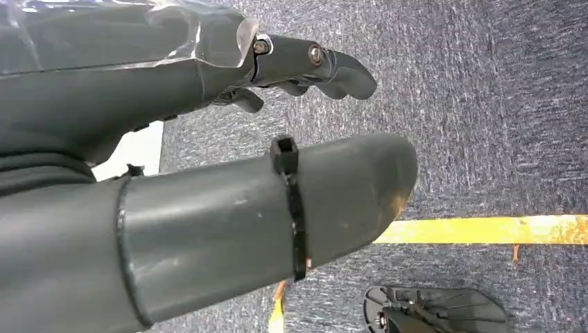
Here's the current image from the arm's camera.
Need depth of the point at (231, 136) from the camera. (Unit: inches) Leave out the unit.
36.5
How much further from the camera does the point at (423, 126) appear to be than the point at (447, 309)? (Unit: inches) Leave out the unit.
3.4
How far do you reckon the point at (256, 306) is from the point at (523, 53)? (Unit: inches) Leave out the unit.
31.6
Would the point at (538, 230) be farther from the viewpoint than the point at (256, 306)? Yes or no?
No
